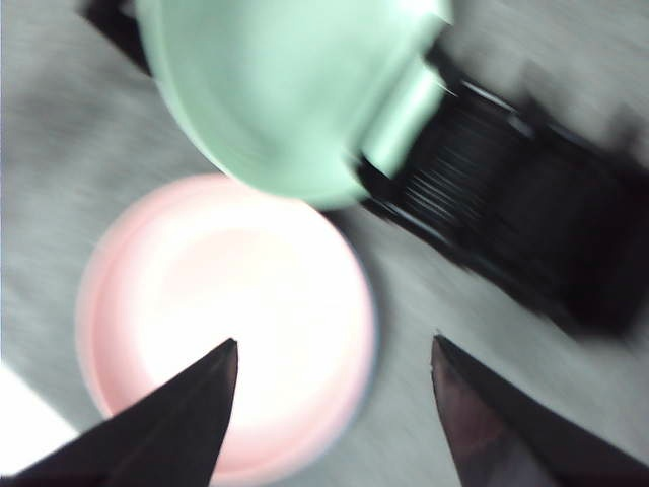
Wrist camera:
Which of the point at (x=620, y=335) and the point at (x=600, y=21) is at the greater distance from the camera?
the point at (x=600, y=21)
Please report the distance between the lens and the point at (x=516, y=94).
0.335 m
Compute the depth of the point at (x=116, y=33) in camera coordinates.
0.338 m
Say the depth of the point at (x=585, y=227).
0.292 m
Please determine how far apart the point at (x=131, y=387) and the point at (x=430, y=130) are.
0.279 m
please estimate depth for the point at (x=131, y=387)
0.327 m
